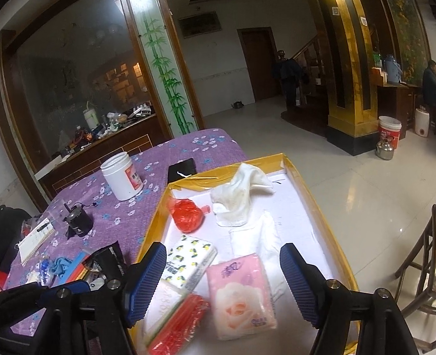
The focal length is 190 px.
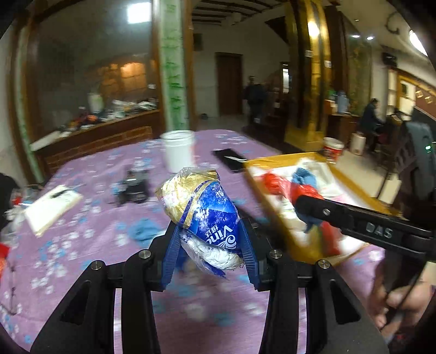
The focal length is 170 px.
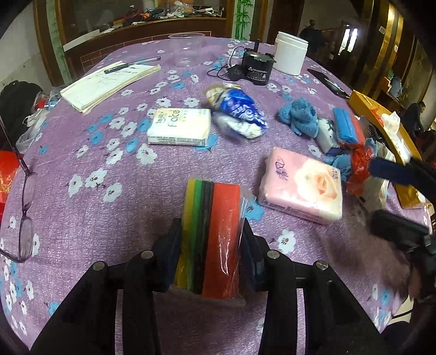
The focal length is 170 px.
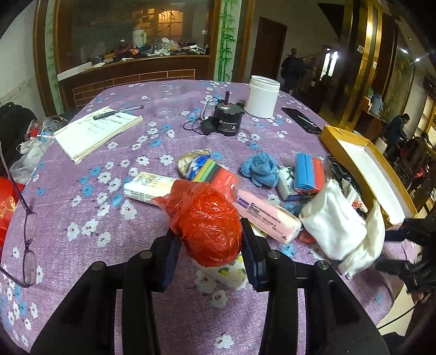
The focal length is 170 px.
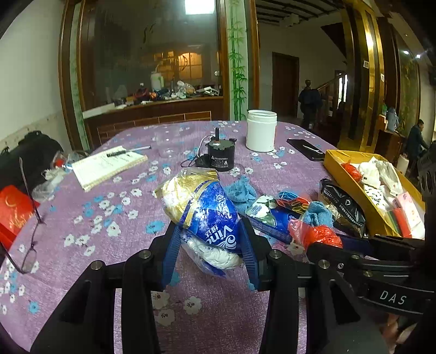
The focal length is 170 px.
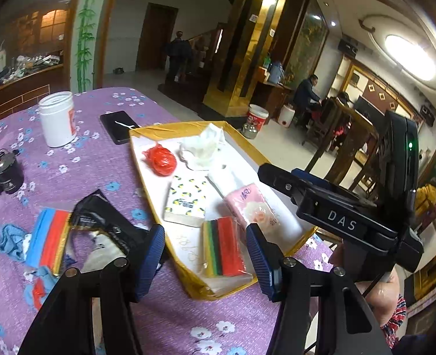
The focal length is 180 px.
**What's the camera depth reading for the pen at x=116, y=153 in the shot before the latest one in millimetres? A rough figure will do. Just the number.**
457

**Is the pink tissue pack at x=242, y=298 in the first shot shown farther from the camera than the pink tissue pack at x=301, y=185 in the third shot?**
Yes.

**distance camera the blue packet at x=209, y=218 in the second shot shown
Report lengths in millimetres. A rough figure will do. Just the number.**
110

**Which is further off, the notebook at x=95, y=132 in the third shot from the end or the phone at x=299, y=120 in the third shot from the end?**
phone

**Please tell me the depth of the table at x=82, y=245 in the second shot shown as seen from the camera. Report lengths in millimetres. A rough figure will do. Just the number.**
244

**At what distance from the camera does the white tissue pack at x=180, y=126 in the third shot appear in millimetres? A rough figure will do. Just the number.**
163

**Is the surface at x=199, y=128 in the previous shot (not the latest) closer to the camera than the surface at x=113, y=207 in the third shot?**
No.

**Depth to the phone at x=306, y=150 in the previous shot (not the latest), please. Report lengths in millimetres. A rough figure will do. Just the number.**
445

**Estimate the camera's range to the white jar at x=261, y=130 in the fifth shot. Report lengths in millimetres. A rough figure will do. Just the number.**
416

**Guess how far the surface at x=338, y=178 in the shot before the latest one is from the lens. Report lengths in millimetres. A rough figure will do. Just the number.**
290

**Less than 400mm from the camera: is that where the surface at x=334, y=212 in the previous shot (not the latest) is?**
Yes.

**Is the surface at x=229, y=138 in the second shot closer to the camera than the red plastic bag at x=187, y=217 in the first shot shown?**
No.

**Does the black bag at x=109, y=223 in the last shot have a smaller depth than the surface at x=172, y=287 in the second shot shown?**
Yes.

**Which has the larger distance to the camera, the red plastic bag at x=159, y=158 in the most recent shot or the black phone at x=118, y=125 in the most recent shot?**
black phone

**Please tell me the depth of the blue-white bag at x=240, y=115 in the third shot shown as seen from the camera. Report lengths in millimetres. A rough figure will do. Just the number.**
172

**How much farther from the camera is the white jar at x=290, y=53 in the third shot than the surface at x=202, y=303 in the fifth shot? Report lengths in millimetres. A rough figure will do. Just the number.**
153

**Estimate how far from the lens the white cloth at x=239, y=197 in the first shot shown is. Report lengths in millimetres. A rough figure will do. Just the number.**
273

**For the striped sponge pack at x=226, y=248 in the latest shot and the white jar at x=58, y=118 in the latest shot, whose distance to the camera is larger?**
white jar

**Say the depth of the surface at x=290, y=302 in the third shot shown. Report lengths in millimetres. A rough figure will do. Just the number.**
46

